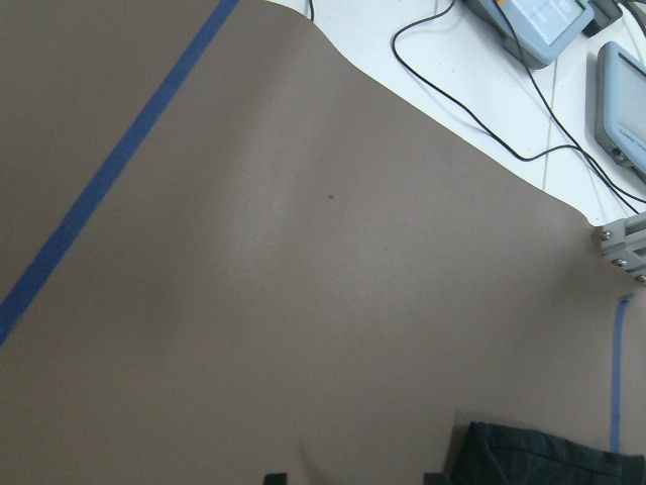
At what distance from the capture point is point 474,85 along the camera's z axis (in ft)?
1.976

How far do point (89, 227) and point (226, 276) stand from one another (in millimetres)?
74

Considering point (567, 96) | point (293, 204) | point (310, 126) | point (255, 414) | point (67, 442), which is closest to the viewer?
point (67, 442)

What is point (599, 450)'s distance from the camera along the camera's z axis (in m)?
0.341

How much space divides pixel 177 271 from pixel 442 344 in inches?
6.93

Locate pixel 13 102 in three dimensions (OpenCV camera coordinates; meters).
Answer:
(-0.160, -0.073, 0.240)

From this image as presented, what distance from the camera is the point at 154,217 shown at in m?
0.254

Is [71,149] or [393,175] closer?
[71,149]

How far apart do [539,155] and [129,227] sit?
21.37 inches

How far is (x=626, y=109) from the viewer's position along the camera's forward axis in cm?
69.8

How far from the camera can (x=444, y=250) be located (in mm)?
340

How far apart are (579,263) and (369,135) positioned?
21.7 centimetres

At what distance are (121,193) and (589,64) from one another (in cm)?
78.4

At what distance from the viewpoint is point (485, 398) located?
1.021 ft

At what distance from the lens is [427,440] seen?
283mm

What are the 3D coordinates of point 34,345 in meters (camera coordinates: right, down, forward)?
(-0.130, 0.045, 0.210)

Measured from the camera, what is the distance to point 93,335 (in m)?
0.222

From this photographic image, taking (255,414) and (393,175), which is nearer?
(255,414)

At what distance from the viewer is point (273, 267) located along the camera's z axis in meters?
0.275

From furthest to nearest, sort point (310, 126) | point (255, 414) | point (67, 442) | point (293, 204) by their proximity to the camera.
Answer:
point (310, 126) > point (293, 204) > point (255, 414) > point (67, 442)

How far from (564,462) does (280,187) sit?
0.872 ft

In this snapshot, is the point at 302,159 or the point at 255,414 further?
the point at 302,159

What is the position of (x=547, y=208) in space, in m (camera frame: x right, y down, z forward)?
(0.194, -0.032, 0.407)
